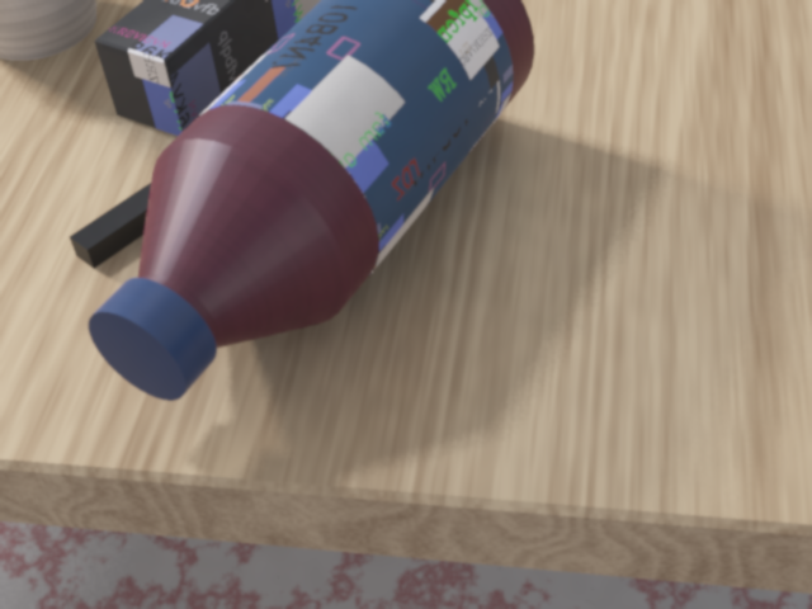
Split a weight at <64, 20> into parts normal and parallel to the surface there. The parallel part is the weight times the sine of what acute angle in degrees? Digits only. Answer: 77
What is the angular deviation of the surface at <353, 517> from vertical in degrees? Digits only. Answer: 0
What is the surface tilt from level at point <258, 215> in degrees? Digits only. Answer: 45
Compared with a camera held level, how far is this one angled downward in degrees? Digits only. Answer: 46
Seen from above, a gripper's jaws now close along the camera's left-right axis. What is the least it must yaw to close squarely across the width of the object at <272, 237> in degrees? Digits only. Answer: 35
